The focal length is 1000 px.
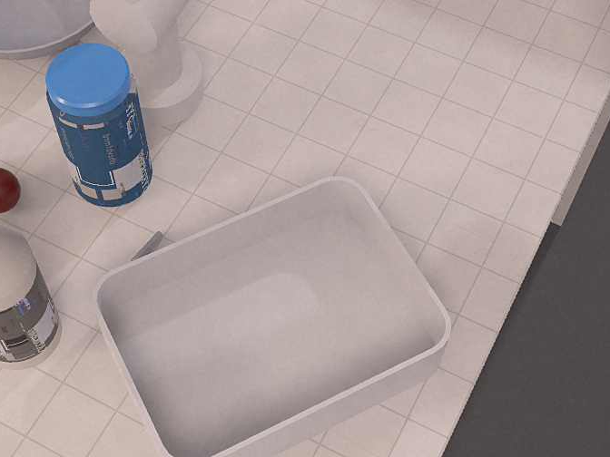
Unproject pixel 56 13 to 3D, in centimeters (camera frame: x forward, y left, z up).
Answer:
(98.4, 24.6, 21.3)

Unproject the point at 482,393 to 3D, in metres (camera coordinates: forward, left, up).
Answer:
(1.438, -0.253, -0.236)

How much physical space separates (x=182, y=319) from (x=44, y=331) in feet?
0.368

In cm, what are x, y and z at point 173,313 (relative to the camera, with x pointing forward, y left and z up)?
(81.7, 10.7, -6.9)

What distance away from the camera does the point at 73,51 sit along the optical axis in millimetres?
777

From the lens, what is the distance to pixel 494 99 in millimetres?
942

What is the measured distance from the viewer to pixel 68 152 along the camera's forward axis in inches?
31.96

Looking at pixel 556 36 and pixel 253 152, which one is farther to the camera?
pixel 556 36

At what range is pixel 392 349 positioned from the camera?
0.804m

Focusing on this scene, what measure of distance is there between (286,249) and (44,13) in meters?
0.361

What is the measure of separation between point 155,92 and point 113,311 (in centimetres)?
20.8

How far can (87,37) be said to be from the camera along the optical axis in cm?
97.4

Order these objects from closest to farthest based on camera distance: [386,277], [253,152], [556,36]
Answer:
[386,277]
[253,152]
[556,36]

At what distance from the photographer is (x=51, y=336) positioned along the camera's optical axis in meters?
0.784

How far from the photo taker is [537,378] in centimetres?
145.2

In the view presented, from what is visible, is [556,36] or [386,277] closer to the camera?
[386,277]

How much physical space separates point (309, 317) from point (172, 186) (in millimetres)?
177

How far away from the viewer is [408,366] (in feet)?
2.442

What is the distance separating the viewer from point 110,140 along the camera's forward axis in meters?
0.787

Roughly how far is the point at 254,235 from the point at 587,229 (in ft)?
2.916

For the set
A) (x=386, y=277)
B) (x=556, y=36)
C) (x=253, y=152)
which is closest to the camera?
(x=386, y=277)

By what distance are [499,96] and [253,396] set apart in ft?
1.231
